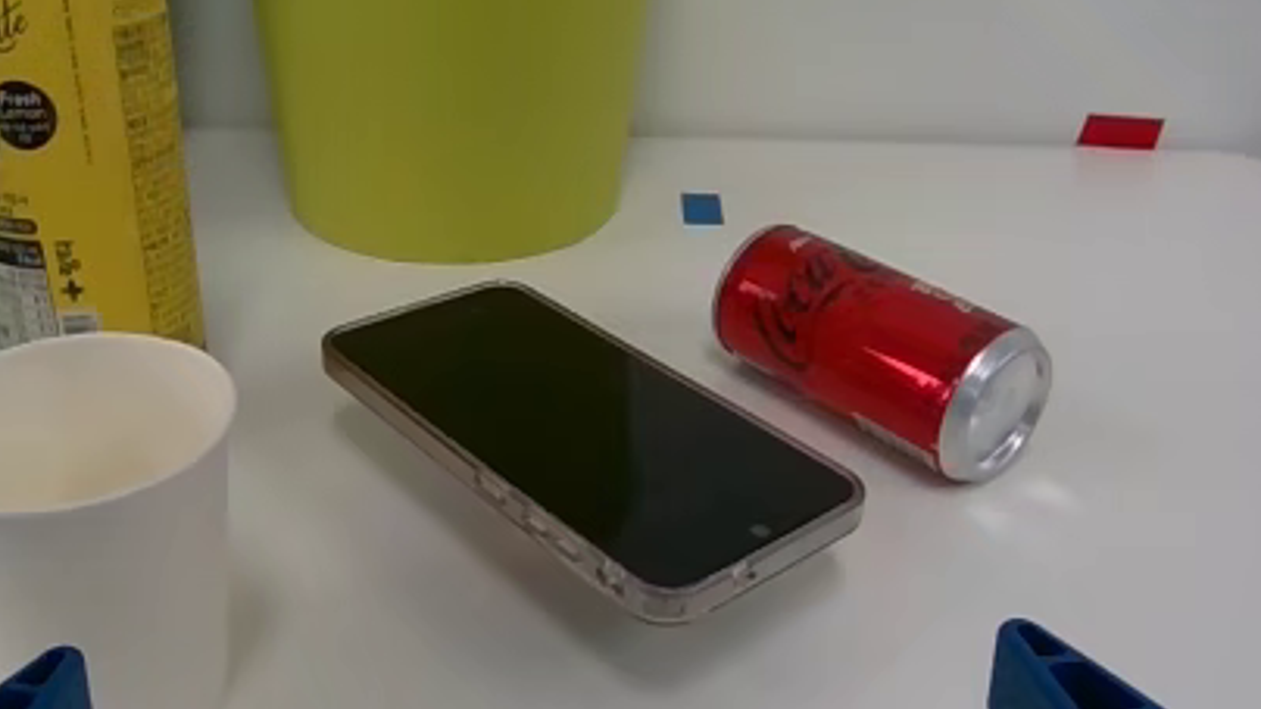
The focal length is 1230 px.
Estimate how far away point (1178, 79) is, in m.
0.67
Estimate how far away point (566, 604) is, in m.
0.34
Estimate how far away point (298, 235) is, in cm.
55.3
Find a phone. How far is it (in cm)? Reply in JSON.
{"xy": [597, 445], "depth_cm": 33.9}
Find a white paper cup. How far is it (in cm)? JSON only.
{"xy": [76, 532], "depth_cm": 23.9}
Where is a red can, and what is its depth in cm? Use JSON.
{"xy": [884, 348], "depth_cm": 38.5}
